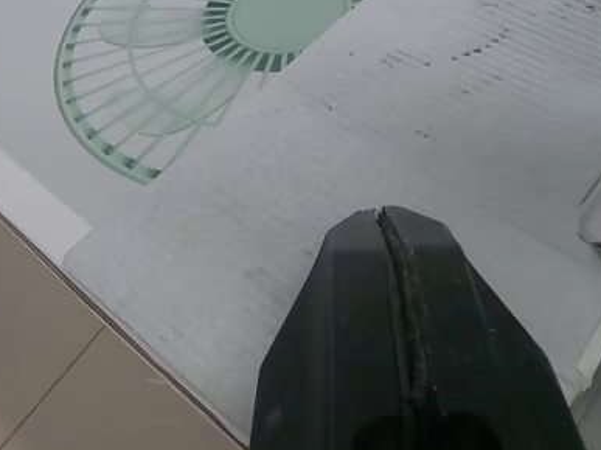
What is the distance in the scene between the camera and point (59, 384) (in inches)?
7.89

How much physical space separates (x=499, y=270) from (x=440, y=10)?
70mm

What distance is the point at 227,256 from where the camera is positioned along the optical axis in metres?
0.108

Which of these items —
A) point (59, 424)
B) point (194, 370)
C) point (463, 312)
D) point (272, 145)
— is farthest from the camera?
point (59, 424)

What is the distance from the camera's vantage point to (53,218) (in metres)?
0.122

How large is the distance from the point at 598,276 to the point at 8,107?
130mm

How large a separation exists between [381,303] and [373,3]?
3.62 inches

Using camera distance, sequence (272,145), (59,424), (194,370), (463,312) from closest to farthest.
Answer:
(463,312) < (194,370) < (272,145) < (59,424)

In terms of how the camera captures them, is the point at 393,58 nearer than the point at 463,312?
No

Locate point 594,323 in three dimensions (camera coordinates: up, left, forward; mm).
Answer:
(-15, -44, 90)

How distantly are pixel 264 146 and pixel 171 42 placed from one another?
0.046 m

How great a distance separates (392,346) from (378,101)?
0.069 metres

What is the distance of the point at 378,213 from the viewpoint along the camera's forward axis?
0.104 metres

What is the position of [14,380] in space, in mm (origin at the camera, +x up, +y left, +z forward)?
(-50, 91, 204)

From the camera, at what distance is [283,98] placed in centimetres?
12.7

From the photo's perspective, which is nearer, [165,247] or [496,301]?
[496,301]

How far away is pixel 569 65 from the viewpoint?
12.0 centimetres

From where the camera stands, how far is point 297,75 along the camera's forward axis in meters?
0.130

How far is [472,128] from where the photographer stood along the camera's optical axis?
115 mm

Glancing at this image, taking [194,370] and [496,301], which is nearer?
[496,301]

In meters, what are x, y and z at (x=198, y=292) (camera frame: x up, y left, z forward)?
(-0.011, 0.017, 0.104)

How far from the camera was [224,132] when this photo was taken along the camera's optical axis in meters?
0.124

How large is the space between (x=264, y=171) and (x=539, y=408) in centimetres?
7.1
